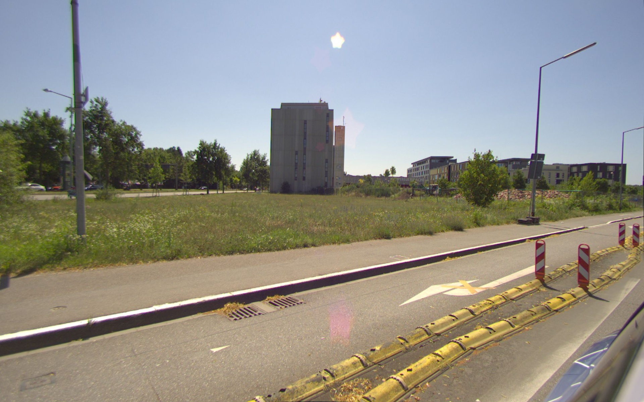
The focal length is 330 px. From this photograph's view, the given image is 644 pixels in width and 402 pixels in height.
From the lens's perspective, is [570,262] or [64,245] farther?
[570,262]

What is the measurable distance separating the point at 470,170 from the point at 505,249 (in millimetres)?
22409

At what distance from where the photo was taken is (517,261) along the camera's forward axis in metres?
7.92

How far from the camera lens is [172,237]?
8.16 metres

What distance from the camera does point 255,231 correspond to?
30.9ft

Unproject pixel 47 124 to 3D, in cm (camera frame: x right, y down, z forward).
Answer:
(-4522, -1166, 5563)

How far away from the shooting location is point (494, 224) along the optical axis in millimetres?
15099

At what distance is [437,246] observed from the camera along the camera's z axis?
8977mm

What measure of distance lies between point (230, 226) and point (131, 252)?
12.0ft

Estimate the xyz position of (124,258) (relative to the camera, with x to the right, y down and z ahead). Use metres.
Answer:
(-3.58, 1.10, 6.17)

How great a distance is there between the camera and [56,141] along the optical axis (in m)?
57.8

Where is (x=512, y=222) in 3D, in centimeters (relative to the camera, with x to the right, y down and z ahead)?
(973, 121, 1662)

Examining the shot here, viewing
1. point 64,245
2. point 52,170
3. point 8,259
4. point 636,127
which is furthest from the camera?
point 52,170

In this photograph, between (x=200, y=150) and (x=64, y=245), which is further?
(x=200, y=150)

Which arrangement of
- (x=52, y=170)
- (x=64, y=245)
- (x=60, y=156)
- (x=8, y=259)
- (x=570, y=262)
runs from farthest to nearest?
1. (x=52, y=170)
2. (x=60, y=156)
3. (x=570, y=262)
4. (x=64, y=245)
5. (x=8, y=259)

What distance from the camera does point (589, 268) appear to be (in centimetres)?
718

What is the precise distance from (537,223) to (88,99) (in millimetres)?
19046

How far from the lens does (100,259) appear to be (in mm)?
6066

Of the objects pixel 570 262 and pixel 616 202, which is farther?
pixel 616 202

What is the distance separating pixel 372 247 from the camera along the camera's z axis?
8504 millimetres

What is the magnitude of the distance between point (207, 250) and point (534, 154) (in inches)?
669

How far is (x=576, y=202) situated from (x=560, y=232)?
18889 millimetres

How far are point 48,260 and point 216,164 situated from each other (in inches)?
2426
